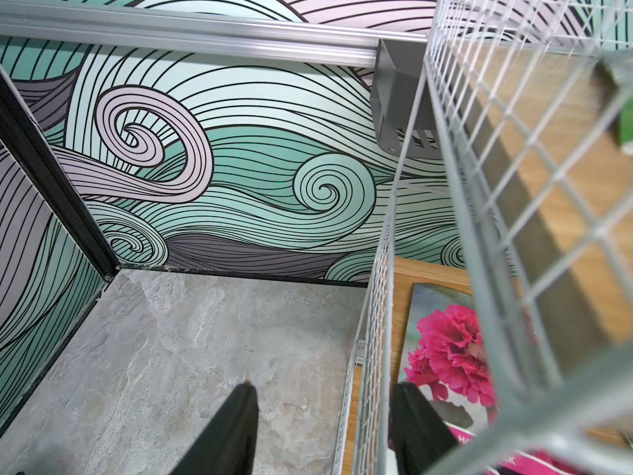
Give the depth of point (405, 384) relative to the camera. 8.8 centimeters.
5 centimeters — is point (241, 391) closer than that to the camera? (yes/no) No.
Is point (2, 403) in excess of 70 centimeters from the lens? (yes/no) No.
